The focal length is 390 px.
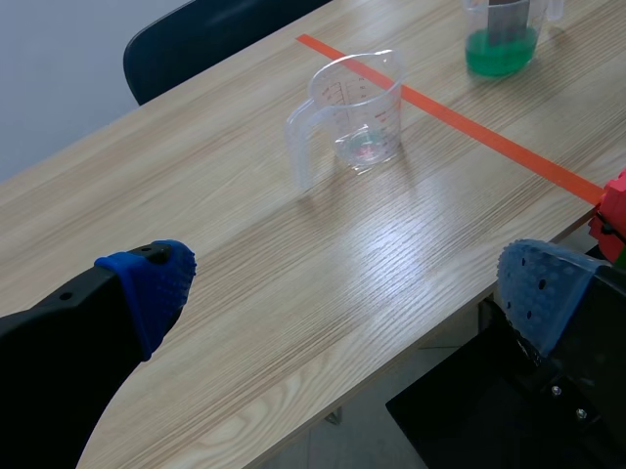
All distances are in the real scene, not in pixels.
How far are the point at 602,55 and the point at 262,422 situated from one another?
1.690 feet

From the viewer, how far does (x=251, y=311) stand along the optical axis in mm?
342

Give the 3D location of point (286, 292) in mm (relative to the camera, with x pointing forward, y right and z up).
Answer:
(345, -26, -45)

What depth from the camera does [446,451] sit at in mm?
441

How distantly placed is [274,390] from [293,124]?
0.24m

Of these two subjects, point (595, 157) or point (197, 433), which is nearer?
point (197, 433)

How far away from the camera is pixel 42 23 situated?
778 millimetres

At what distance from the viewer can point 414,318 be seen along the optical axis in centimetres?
30.0

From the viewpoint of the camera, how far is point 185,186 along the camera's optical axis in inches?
18.72

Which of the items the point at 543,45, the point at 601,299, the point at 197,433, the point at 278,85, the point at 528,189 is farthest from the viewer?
the point at 278,85

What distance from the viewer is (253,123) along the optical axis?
0.52m

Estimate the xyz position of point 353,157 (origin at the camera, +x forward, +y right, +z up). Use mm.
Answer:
(409, 40, 91)

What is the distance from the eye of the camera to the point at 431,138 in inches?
16.33

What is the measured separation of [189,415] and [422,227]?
25.1 centimetres

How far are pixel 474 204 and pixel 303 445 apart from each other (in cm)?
81.4

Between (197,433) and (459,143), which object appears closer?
(197,433)

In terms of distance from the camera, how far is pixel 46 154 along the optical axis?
2.546ft

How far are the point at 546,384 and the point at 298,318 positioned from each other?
1.047ft

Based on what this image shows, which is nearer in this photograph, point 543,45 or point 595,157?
point 595,157

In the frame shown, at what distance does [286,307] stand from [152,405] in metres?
0.14

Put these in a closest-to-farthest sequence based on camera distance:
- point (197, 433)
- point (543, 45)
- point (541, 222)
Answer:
1. point (197, 433)
2. point (541, 222)
3. point (543, 45)

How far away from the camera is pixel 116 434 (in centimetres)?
30.5

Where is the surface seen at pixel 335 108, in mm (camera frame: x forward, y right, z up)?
(352, 18, 123)
